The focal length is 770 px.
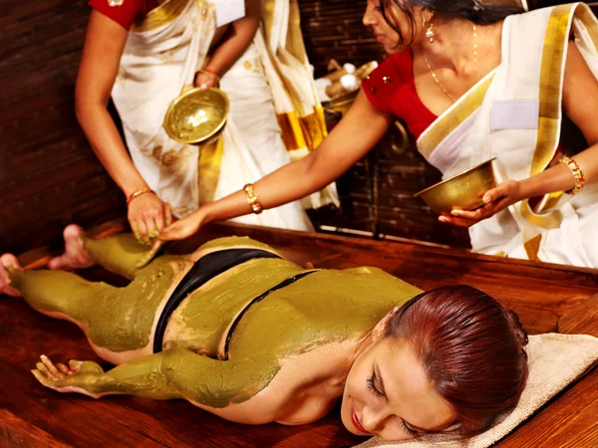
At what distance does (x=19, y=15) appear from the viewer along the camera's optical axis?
9.36ft

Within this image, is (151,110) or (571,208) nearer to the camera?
(571,208)

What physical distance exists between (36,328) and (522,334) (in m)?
1.59

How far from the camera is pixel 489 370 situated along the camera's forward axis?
1279 mm

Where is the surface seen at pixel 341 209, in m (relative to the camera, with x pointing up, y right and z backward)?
(0.06, 0.18, -3.29)

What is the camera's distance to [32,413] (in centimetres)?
192

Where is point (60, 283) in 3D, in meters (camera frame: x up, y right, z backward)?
(-0.18, -0.73, -2.36)

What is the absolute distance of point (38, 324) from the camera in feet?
7.97

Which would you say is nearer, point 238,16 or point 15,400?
point 15,400

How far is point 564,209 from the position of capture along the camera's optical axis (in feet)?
7.38

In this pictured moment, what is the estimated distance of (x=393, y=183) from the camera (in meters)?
3.10

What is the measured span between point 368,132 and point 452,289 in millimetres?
1145

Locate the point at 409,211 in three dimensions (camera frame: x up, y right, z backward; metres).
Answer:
(0.05, 0.44, -3.12)

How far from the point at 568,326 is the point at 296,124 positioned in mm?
1599

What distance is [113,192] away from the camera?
3355 mm

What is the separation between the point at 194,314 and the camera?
1949 mm

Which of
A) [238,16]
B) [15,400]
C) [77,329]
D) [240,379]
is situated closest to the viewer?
[240,379]

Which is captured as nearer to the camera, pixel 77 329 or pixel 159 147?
pixel 77 329

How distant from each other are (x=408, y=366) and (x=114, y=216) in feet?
7.59

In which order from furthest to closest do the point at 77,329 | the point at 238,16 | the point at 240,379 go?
the point at 238,16
the point at 77,329
the point at 240,379

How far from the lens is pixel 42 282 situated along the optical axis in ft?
7.87

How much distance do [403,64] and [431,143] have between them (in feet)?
0.85

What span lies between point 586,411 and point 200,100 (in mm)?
1810
